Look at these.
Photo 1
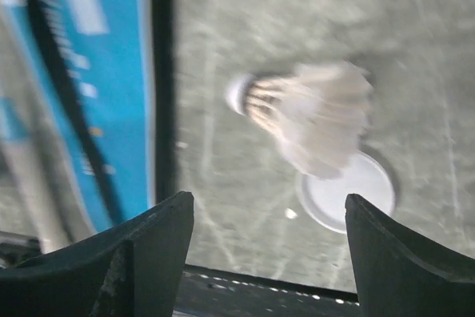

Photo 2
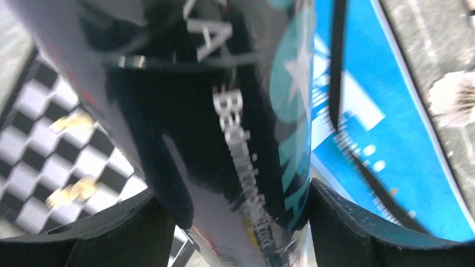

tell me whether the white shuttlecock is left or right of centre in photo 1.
right
